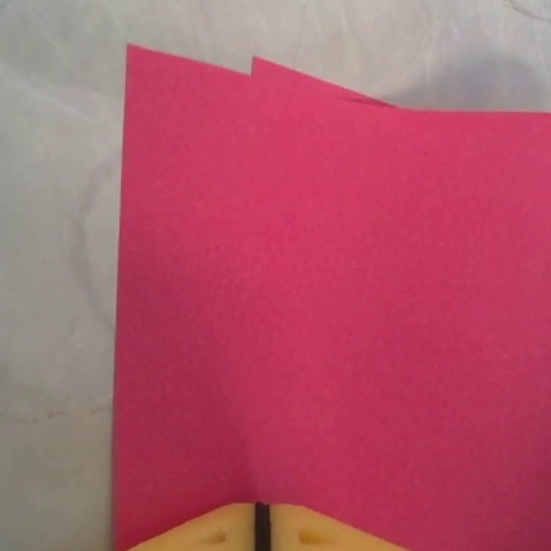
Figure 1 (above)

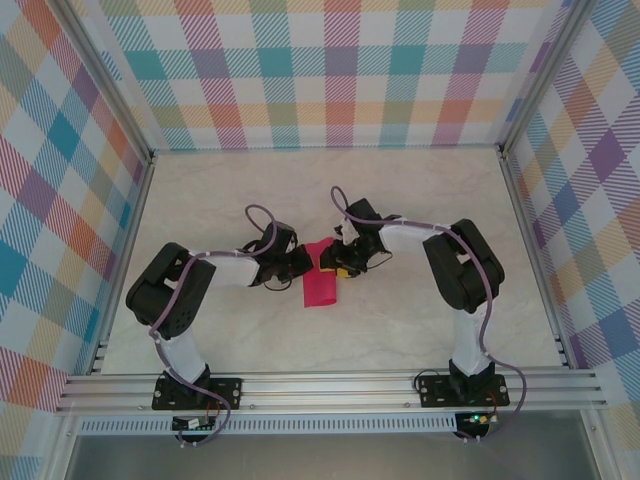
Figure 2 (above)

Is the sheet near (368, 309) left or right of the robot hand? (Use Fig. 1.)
The sheet near (368, 309) lies to the gripper's right.

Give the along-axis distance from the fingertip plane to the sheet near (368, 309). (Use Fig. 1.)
The along-axis distance from the fingertips to the sheet near (368, 309) works out to 2.3 cm.

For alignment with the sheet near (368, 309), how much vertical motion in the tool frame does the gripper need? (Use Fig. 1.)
The TCP, moving up or down in the tool frame to center on the sheet near (368, 309), needs to go 2.8 cm up.

